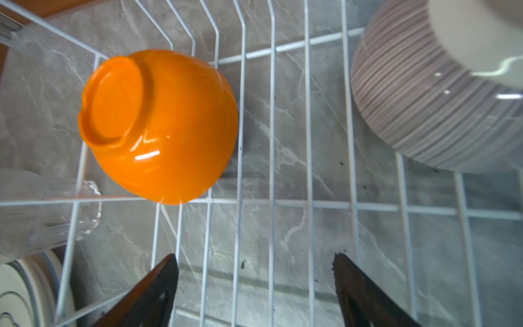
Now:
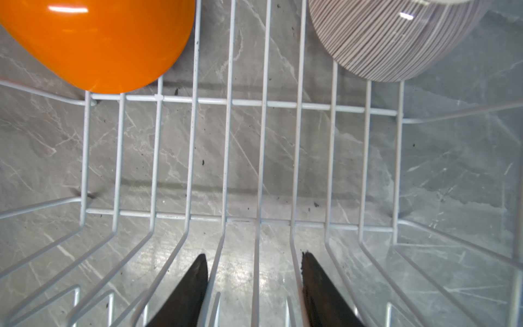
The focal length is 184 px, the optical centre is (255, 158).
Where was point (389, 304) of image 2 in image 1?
out of view
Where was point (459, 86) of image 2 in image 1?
out of view
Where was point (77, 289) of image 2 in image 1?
out of view
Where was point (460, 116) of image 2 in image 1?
out of view
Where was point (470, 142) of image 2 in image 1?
out of view
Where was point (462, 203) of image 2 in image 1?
out of view
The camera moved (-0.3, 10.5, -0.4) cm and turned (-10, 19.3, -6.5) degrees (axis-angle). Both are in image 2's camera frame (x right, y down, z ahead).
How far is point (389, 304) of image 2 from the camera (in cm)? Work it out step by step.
Match in image 1: out of view, so can't triangulate
Depth by eye ≈ 16.1 cm
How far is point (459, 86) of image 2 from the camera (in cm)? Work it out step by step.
Match in image 1: out of view, so can't triangulate
Depth by eye ≈ 16.0 cm
